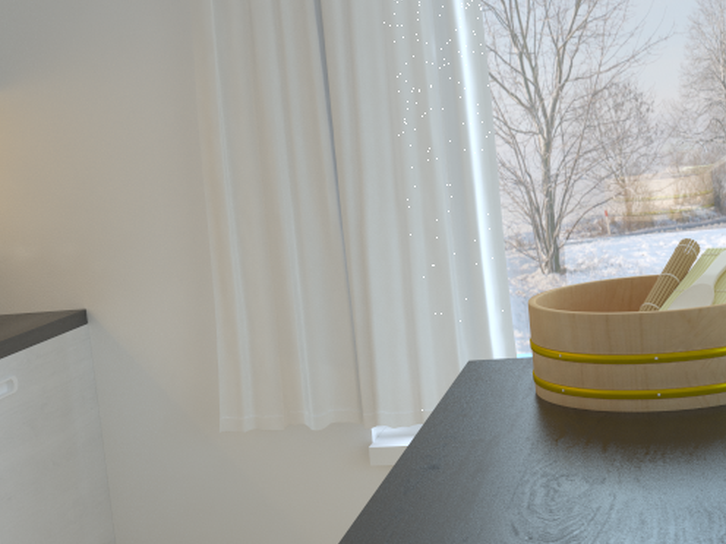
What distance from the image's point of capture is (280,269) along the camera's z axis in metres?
3.28

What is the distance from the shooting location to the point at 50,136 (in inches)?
137

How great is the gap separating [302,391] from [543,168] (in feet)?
2.74

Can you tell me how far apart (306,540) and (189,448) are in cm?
40

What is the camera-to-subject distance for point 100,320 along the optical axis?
11.6ft

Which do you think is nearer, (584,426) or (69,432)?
(584,426)

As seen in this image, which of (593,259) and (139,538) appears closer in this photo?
(593,259)

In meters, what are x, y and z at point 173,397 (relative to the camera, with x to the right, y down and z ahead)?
(-0.51, 0.34, 3.51)

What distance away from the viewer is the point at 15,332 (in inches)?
126

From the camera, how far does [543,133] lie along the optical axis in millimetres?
3281

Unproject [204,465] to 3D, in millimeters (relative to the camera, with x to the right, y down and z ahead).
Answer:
(-429, 524, 3513)

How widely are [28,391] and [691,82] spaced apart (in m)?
1.80

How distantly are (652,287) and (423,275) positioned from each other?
1.15 meters

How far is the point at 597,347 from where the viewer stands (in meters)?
1.79

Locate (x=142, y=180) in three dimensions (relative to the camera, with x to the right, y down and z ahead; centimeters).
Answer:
(-58, -24, 344)

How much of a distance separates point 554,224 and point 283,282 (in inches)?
27.8

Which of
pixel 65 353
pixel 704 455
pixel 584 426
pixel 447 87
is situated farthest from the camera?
pixel 65 353

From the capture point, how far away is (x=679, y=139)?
3.21 metres

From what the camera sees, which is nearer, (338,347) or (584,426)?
(584,426)

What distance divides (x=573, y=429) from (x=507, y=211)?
5.45ft

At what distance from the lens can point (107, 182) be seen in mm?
3465

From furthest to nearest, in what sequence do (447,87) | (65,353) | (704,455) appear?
(65,353)
(447,87)
(704,455)

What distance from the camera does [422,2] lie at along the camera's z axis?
3126 millimetres
